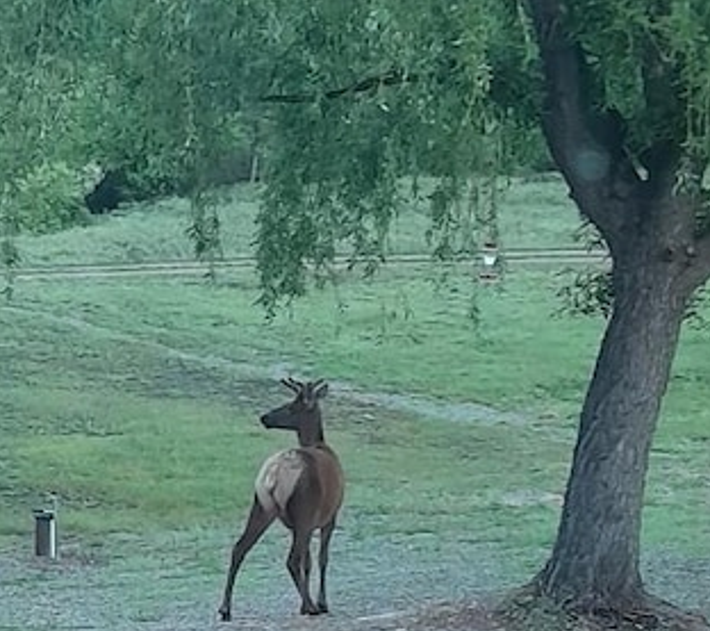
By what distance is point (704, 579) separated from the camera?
13187 mm

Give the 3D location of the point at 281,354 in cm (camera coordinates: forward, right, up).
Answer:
(3337, -119, -62)

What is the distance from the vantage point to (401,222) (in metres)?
10.9

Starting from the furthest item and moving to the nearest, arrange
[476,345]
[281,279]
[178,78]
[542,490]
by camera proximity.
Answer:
1. [476,345]
2. [542,490]
3. [281,279]
4. [178,78]

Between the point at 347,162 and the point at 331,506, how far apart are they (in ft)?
5.63

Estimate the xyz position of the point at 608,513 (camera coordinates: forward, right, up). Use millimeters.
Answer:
(10416, 1259, -982)

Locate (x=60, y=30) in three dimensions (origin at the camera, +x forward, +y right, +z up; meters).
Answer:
(8.88, -1.27, 1.23)

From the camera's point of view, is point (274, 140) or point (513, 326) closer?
point (274, 140)

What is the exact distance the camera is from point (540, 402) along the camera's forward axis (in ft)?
95.7

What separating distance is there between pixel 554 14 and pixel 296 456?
252cm

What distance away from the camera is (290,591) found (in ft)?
44.1

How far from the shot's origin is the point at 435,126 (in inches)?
370

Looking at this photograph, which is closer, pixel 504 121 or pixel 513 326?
pixel 504 121

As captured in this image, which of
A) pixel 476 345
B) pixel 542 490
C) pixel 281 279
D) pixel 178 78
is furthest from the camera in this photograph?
pixel 476 345

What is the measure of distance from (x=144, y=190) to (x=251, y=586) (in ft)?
9.02

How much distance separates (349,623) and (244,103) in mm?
2748

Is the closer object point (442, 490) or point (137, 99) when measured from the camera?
point (137, 99)

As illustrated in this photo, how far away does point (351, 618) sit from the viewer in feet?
36.3

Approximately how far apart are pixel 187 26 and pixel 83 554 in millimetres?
9209

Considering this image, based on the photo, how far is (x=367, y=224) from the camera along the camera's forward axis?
1081 centimetres

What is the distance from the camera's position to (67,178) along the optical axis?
10.5 metres

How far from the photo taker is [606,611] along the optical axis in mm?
10307

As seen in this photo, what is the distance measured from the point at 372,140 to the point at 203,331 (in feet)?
82.3
